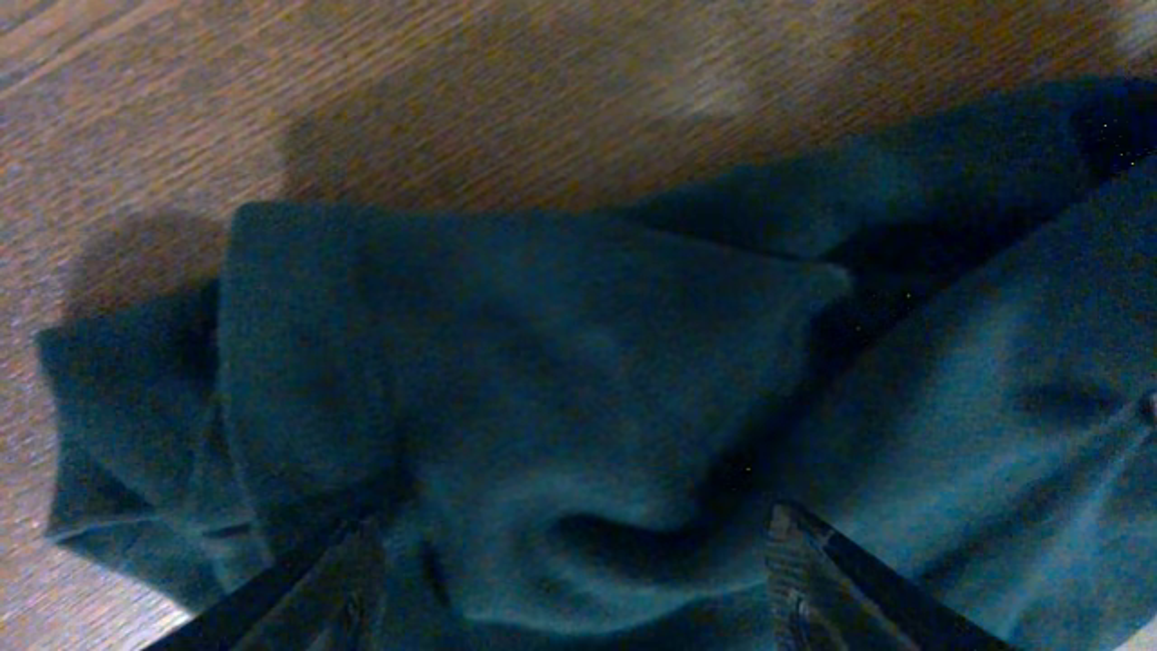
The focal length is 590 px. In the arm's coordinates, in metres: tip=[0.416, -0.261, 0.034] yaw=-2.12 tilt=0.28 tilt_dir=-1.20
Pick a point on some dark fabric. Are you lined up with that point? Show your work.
Dark fabric: at (841, 333)
Spot straight below the gripper: (565, 501)
Gap right in the picture ≈ 0.059 m
Gap up in the picture ≈ 0.027 m
Picture right, in the arm's axes = (cos(yaw), sin(yaw)) = (cos(-2.12), sin(-2.12)) = (-0.522, -0.853)
Picture up, in the arm's axes = (-sin(yaw), cos(yaw)) = (0.853, -0.522)
Move = gap right × picture right + gap up × picture up = 0.059 × (-0.522, -0.853) + 0.027 × (0.853, -0.522) = (-0.008, -0.064) m
Target = tip + move = (0.416, -0.261) + (-0.008, -0.064) = (0.408, -0.325) m
Distance to move = √((-0.008)² + (-0.064)²) = 0.064 m
Lined up (within 0.02 m)? 0.064 ≥ 0.02, so no
